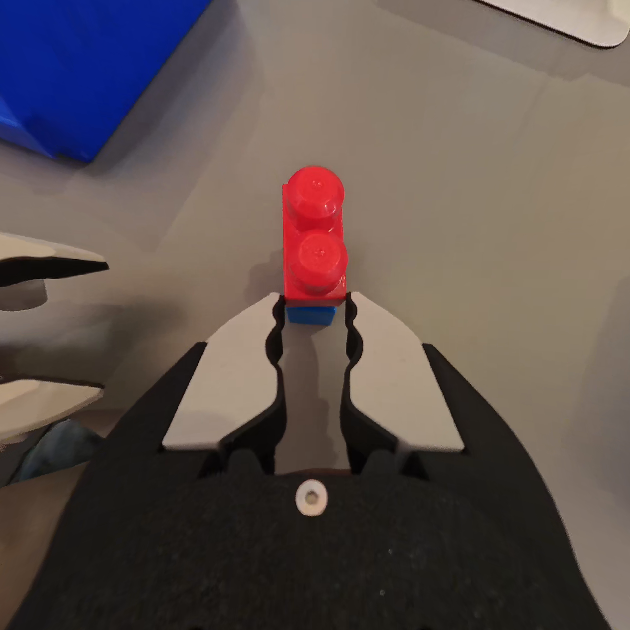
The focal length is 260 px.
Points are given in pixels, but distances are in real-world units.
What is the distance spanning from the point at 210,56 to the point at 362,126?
16.6 cm

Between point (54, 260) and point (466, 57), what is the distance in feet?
1.29

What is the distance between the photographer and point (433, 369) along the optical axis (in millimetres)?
83

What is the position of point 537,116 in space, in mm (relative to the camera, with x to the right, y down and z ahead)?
(213, -190, 253)

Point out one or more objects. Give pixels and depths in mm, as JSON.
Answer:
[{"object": "red two-stud block", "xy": [315, 235], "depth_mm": 115}]

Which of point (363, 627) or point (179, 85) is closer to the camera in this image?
point (363, 627)

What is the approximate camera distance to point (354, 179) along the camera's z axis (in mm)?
230

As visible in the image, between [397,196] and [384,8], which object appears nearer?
[397,196]

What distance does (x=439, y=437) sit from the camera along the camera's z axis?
2.51 inches

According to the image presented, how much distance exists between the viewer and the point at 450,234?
22.0 cm

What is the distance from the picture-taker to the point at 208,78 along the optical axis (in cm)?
25.1

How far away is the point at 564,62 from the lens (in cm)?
27.1

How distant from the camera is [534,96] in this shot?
259mm

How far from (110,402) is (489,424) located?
21.7 cm

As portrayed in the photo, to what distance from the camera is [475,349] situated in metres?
0.20

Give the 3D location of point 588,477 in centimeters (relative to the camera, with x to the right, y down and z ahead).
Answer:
(18.4, 10.9, 17.8)

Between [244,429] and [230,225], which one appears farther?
[230,225]

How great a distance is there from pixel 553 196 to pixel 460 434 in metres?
0.28
